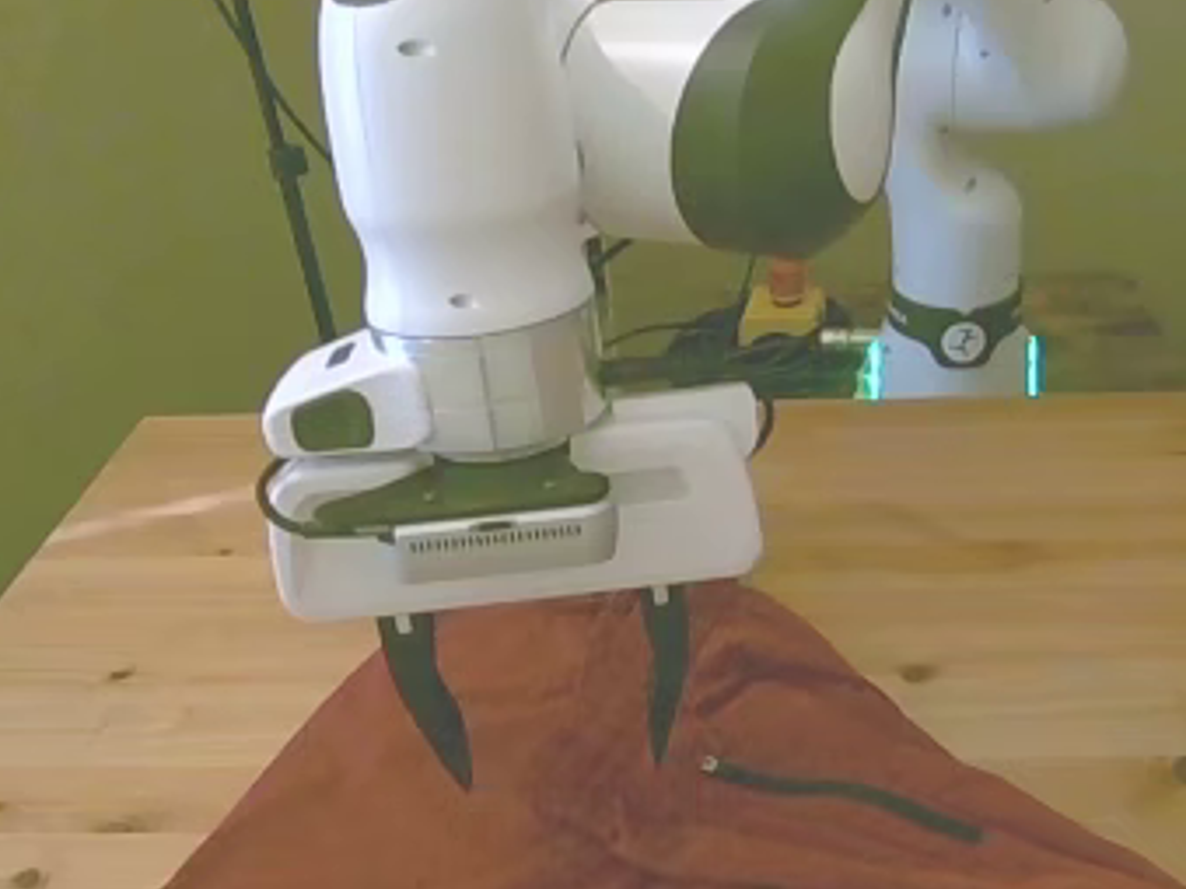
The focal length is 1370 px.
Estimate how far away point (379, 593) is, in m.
0.57
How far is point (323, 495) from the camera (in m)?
0.55
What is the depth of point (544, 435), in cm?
52.0
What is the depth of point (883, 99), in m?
0.53
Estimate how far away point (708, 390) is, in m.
0.56
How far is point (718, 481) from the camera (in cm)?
55.7
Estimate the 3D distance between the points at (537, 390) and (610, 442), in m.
0.04
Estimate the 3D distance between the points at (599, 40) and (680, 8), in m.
0.03
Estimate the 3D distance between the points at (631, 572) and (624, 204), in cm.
15.0
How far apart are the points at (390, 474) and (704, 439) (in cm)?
12.4
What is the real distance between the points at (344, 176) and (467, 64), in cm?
6.5
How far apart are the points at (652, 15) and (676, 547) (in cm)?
21.0
